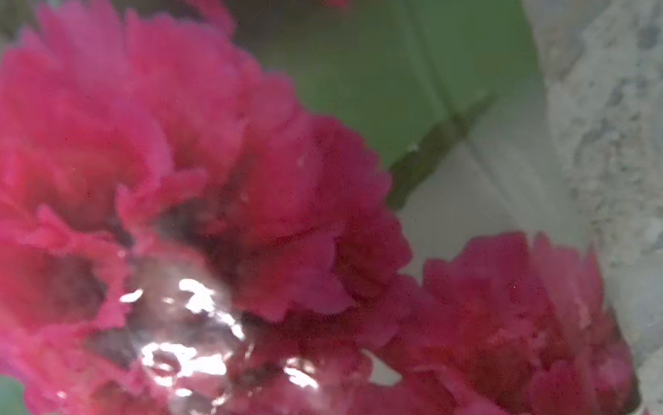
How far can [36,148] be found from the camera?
0.074 m

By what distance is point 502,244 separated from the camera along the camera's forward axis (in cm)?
7.1

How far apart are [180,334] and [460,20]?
6.3 cm

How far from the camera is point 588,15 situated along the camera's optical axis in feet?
0.201

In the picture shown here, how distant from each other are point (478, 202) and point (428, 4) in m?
0.026

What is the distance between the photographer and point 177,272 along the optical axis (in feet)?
0.256

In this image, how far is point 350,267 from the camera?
0.075 m

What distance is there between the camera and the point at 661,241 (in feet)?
0.226

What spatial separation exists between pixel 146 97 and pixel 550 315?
6.8 centimetres

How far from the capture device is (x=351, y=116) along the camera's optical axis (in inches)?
2.66

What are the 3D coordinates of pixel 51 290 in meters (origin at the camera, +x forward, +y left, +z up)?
(0.082, 0.045, -0.013)

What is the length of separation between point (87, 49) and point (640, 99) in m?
0.075

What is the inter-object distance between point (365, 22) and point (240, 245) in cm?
3.6

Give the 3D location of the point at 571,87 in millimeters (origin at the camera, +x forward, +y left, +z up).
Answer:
(64, -33, 15)

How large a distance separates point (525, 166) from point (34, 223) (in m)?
0.075

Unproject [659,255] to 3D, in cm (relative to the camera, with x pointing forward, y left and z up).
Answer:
(6.9, -5.1, -0.7)

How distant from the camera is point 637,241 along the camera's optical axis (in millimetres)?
69

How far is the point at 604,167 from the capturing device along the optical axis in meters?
0.067
